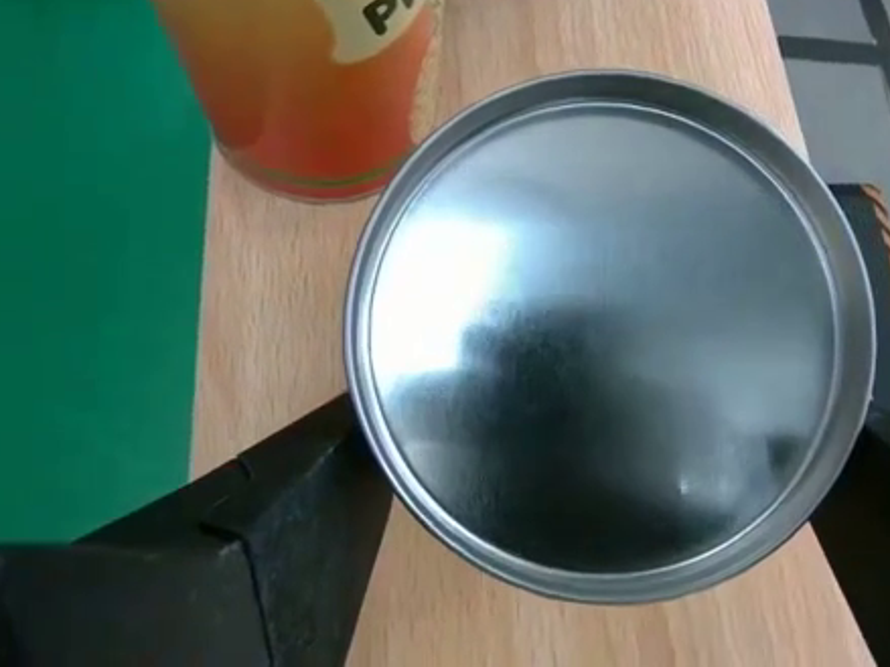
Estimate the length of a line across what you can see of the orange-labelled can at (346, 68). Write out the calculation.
Real span ≈ 5.7 cm
Edge pixels: (185, 68), (436, 68)
Apparent span = 436 - 185 = 251 px
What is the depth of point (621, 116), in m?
0.086
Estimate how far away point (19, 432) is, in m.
0.281
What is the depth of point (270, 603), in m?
0.064
